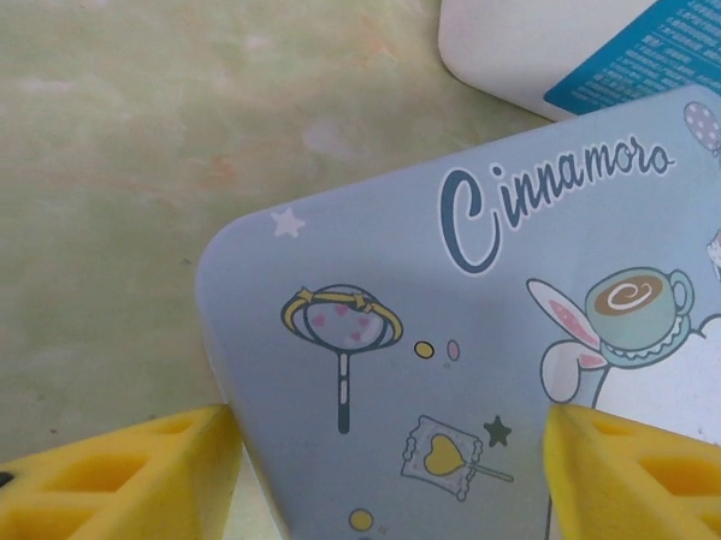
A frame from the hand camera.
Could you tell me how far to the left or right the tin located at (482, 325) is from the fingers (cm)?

Looks like 1.9 cm to the right.

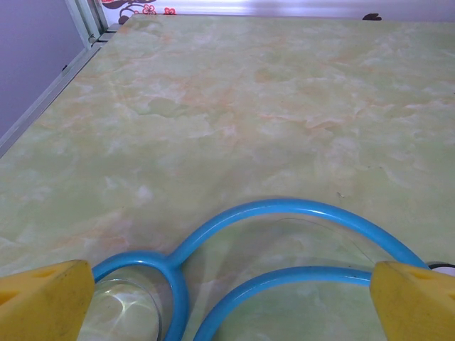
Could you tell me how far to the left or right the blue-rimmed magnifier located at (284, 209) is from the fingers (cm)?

Looks like 3.3 cm to the right.

